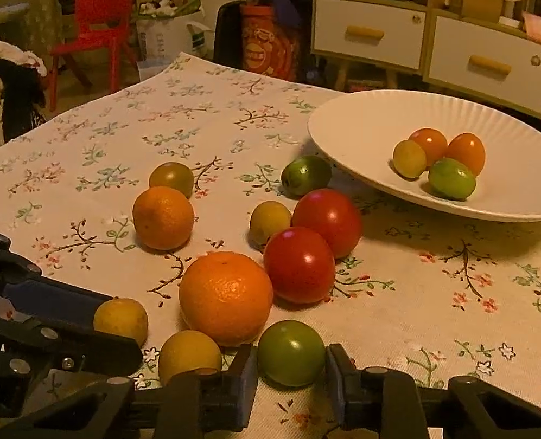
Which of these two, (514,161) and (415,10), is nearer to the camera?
(514,161)

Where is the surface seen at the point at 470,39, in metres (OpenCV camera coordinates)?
(0.546, -0.519, 0.954)

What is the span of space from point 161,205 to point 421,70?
3.626 ft

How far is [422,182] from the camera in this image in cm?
28.4

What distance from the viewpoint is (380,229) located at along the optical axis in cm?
24.0

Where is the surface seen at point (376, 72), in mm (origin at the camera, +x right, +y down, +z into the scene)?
(338, -486, 1227)

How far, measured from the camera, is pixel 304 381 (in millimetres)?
145

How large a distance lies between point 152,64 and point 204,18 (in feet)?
1.112

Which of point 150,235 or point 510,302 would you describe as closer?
point 510,302

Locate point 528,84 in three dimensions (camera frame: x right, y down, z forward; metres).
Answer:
(0.702, -0.395, 0.911)

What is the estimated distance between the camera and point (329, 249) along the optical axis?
18.8 centimetres

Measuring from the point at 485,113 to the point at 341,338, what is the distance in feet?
0.903

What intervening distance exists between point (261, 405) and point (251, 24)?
146.8 centimetres

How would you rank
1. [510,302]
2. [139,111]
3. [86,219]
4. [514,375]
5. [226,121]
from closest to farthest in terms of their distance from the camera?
[514,375]
[510,302]
[86,219]
[226,121]
[139,111]

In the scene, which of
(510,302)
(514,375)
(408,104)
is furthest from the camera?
(408,104)

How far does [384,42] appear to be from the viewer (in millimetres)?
1113

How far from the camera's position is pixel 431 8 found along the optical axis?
0.993m

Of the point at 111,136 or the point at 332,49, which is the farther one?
the point at 332,49

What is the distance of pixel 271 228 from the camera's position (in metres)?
0.224

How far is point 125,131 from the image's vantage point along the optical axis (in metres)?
0.375

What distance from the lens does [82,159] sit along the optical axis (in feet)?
1.096

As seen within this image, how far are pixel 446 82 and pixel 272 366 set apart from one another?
115.1 centimetres
